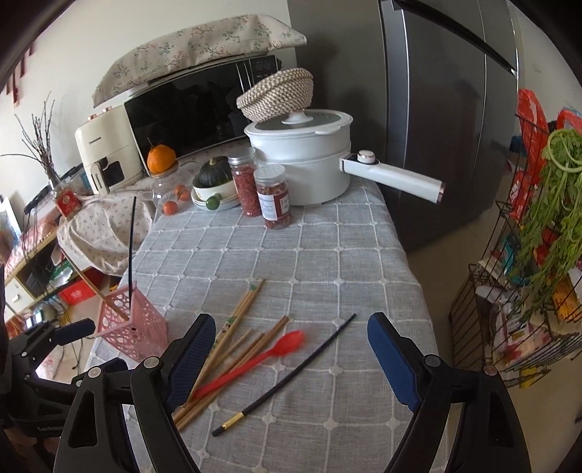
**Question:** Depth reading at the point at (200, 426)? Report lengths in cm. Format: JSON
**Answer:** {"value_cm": 20.5}

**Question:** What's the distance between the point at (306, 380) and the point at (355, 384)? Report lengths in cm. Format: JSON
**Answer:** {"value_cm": 6.0}

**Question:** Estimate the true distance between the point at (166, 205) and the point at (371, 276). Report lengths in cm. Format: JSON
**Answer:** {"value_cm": 54.1}

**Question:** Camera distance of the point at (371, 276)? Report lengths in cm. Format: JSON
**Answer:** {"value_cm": 33.9}

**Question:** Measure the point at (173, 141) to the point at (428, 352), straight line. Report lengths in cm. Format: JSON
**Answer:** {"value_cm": 74.6}

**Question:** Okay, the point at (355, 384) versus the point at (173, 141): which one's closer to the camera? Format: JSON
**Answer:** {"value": "point at (355, 384)"}

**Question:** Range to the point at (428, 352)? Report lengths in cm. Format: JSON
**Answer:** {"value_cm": 23.6}

